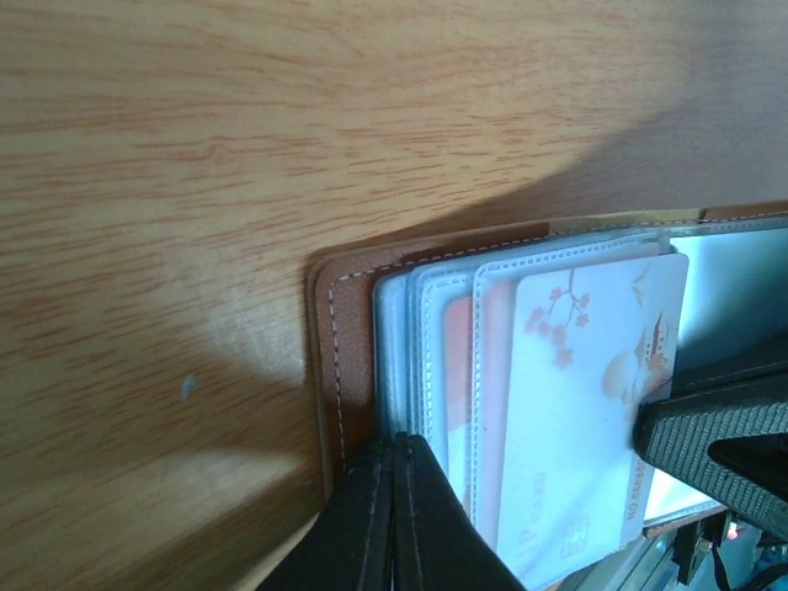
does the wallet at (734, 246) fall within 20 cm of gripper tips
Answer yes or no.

Yes

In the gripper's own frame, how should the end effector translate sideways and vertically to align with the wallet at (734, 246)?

8.9 cm right and 2.8 cm up

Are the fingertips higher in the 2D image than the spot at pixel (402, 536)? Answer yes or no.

Yes

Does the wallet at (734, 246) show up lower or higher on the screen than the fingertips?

Higher

